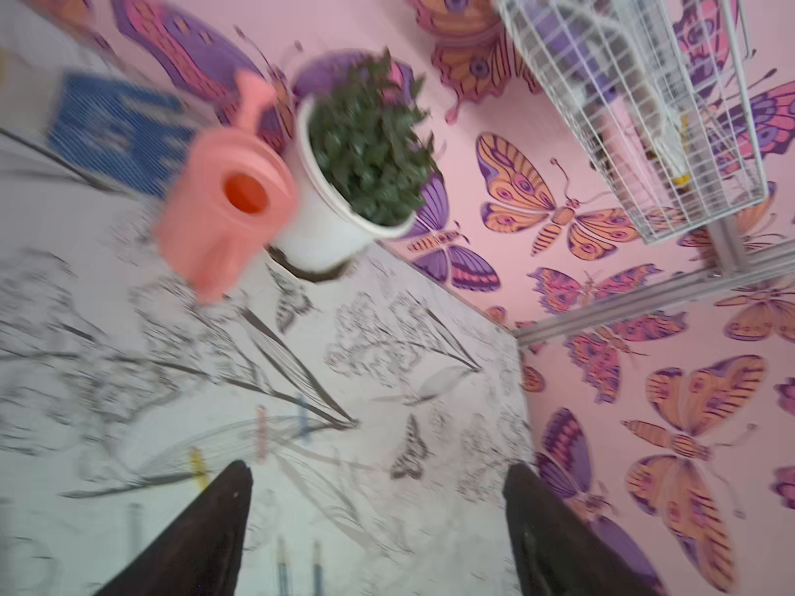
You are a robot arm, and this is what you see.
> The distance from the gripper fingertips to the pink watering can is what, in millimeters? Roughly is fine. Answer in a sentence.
The pink watering can is 257mm away.
